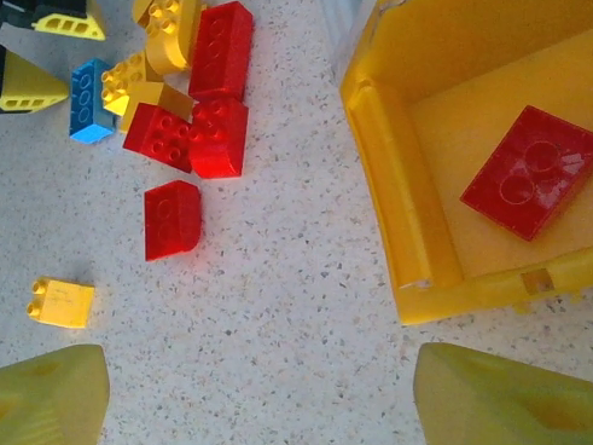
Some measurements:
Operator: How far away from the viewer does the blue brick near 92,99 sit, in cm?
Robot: It's about 37.6 centimeters away.
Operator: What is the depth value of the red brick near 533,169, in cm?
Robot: I'd say 18.9 centimeters.
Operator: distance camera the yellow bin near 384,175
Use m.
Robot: It's about 0.209 meters away.
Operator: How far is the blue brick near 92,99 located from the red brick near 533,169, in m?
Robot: approx 0.311 meters
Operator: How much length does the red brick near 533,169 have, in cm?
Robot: It's 4.8 centimeters long.
